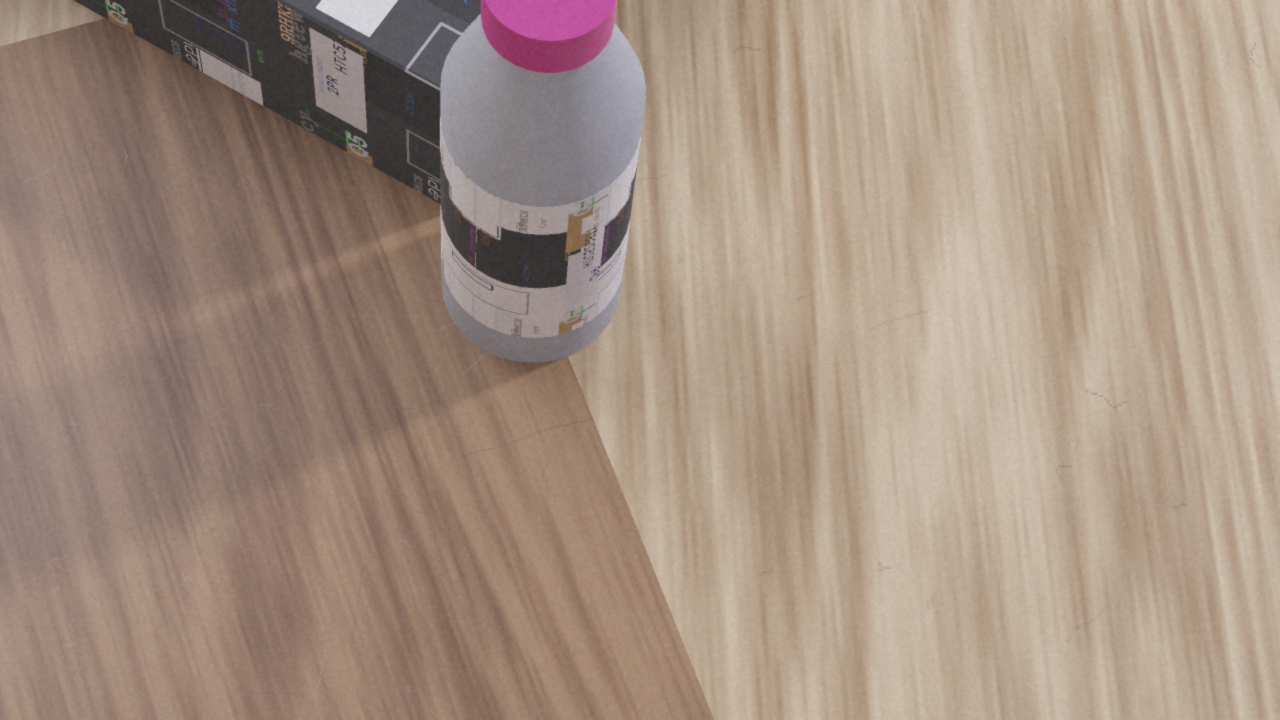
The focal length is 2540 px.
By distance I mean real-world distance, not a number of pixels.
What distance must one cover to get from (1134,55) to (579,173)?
0.708 ft

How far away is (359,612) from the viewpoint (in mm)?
640

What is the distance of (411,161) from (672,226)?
73 millimetres

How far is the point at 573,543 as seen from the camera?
65.2 cm

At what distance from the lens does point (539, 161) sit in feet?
1.910

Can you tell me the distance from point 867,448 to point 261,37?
19.3cm

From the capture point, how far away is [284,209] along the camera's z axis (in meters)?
0.689

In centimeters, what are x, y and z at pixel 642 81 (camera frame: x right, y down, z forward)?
(0.1, -6.5, 59.5)

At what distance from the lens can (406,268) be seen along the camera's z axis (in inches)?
26.90

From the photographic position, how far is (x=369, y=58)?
64.6 centimetres

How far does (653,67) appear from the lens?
28.22 inches

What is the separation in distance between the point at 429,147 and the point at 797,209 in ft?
0.344

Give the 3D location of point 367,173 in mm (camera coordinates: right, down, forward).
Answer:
(-75, -51, 695)

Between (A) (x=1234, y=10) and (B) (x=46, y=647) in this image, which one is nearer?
(B) (x=46, y=647)

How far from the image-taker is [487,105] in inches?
22.71

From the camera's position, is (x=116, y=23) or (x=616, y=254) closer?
(x=616, y=254)
